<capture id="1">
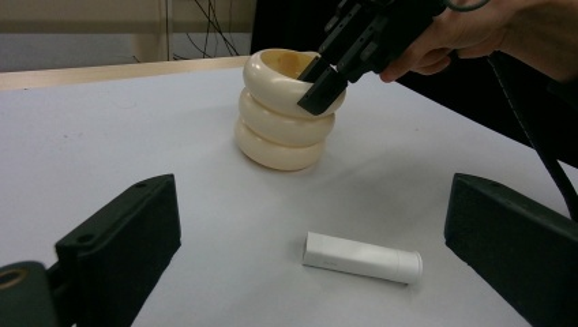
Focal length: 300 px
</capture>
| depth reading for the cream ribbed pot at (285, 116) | 0.280 m |
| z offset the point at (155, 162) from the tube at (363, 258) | 0.067 m |
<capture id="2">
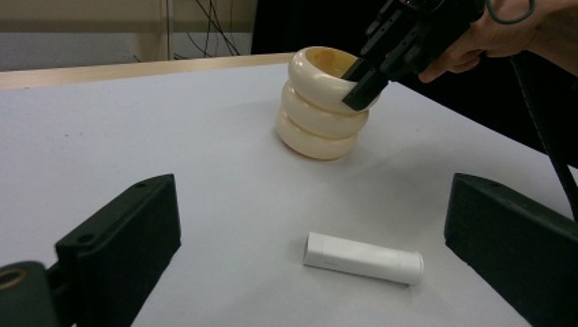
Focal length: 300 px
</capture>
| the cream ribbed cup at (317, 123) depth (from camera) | 0.311 m |
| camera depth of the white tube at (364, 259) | 0.224 m |
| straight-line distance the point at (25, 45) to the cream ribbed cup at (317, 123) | 2.459 m |
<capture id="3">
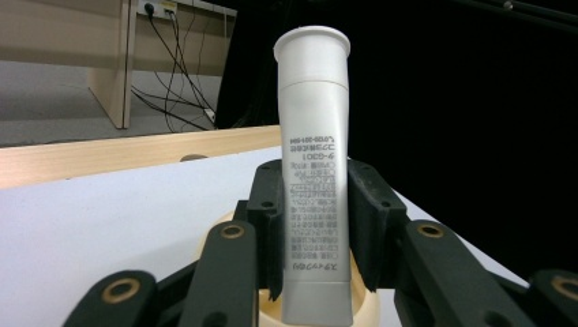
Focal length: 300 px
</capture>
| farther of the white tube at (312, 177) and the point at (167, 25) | the point at (167, 25) |
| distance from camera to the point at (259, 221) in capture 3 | 0.076 m |
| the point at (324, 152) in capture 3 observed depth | 0.093 m |
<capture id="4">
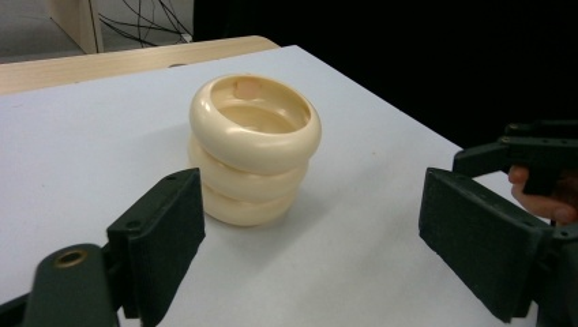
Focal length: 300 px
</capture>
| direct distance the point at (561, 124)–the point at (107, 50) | 1.962 m |
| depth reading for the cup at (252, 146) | 0.197 m |
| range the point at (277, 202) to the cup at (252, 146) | 0.070 m |
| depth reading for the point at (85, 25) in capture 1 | 1.397 m |
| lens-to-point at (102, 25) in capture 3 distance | 1.325 m |
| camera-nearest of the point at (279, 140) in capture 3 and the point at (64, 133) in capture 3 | the point at (279, 140) in capture 3 |
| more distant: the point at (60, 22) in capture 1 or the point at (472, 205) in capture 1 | the point at (60, 22) in capture 1 |
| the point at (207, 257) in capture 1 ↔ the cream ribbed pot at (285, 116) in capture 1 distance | 0.141 m |
